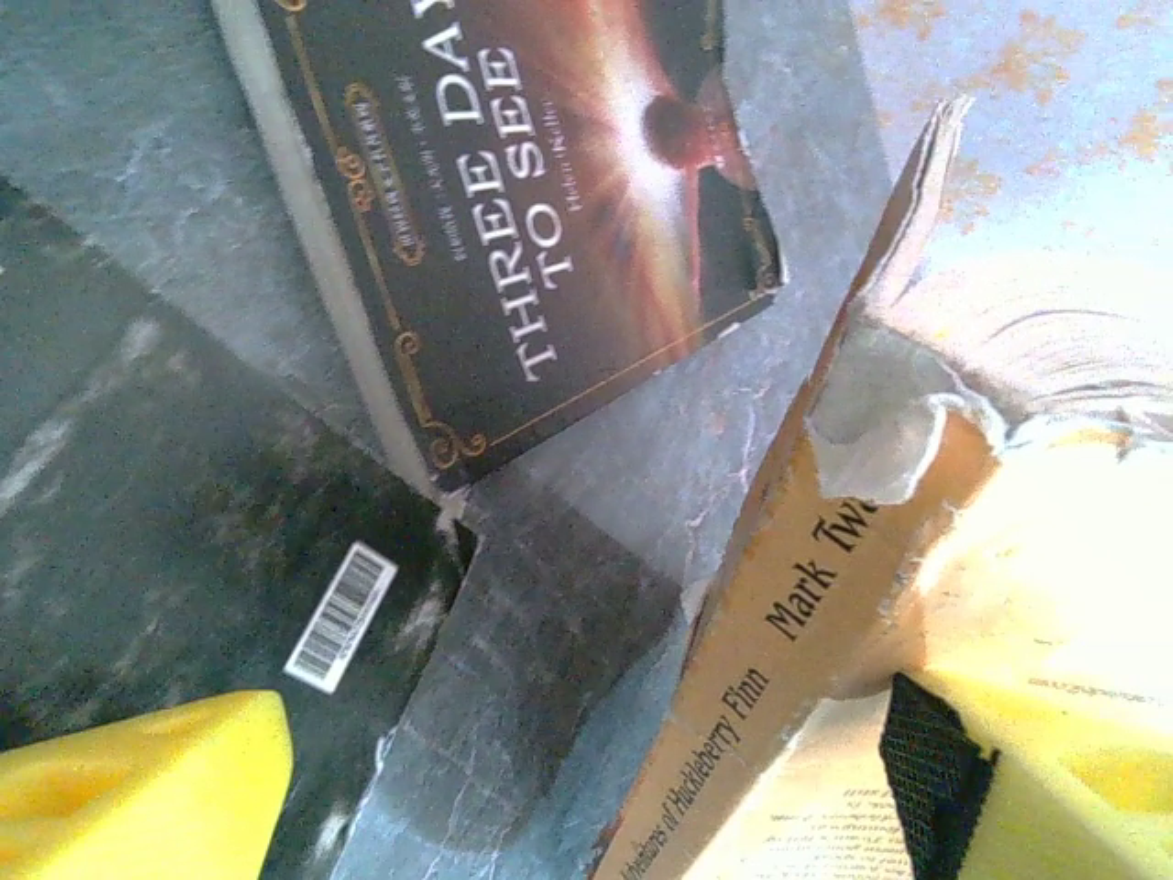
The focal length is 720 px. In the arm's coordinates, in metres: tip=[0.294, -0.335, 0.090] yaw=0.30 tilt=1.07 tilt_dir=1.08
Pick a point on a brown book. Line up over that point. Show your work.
Brown book: pixel (550, 202)
Going straight down, the gripper lands at: (331, 680)
Error right in the image ≈ 0.060 m
Error up in the image ≈ 0.124 m
Image right, in the arm's axes = (cos(yaw), sin(yaw)) = (cos(0.30), sin(0.30)) = (0.955, 0.296)
Image up, in the arm's axes = (-sin(yaw), cos(yaw)) = (-0.296, 0.955)
Move = error right · image right + error up · image up = 0.060 · (0.955, 0.296) + 0.124 · (-0.296, 0.955) = (0.021, 0.136) m
Target = tip + move = (0.294, -0.335) + (0.021, 0.136) = (0.315, -0.199) m
Length of the move = √(0.021² + 0.136²) = 0.138 m
Lined up already (within 0.02 m)? 0.138 ≥ 0.02, so no
